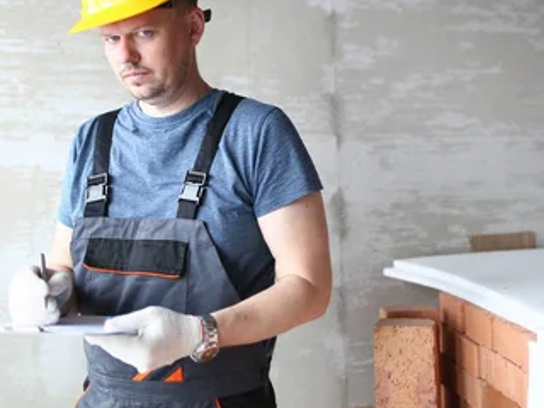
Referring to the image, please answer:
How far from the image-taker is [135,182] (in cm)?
159

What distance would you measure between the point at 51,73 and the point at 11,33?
203 millimetres

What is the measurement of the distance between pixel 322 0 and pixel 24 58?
1.13 meters

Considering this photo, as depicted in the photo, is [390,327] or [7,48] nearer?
[390,327]

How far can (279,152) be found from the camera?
1495mm

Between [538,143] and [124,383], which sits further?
[538,143]

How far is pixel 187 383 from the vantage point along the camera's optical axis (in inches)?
58.2

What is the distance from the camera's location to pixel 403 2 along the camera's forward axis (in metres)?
2.68

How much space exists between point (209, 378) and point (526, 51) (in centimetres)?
200

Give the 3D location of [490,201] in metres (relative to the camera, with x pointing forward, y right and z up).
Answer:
(2.73, 0.88, 0.01)

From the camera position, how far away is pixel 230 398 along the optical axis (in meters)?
1.51

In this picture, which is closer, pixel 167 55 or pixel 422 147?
pixel 167 55

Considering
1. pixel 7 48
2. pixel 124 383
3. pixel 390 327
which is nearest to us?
pixel 124 383

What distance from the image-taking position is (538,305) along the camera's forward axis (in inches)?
67.0

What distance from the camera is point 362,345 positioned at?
2676 millimetres

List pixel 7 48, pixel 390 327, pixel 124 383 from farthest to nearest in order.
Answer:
1. pixel 7 48
2. pixel 390 327
3. pixel 124 383

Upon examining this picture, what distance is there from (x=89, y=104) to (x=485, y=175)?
5.12 feet

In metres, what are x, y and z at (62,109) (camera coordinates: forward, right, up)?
(2.56, -0.77, 0.35)

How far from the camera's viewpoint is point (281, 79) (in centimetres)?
262

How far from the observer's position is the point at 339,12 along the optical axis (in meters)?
2.64

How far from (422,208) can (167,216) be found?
1.43 meters

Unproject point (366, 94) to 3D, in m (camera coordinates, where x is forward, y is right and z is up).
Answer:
(2.65, 0.37, 0.43)

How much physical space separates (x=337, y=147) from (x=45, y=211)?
1110 millimetres
